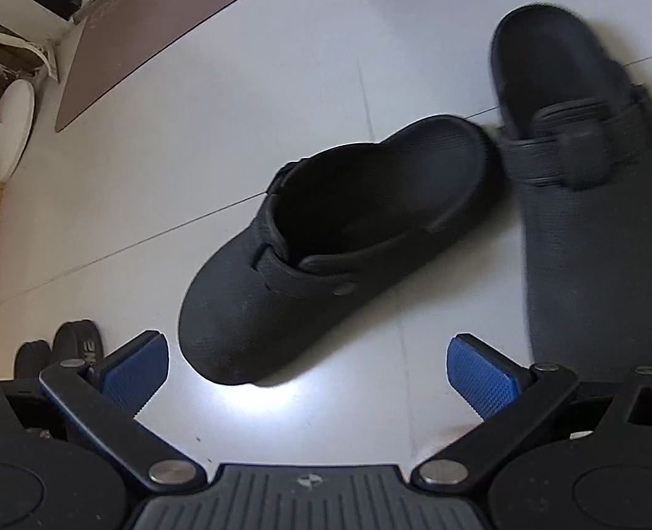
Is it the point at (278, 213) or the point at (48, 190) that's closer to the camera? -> The point at (278, 213).
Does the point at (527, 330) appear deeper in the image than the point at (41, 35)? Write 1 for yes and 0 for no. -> 0
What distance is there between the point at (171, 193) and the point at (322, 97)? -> 212 mm.
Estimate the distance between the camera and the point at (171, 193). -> 512 mm.
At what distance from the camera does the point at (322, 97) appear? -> 424 mm.
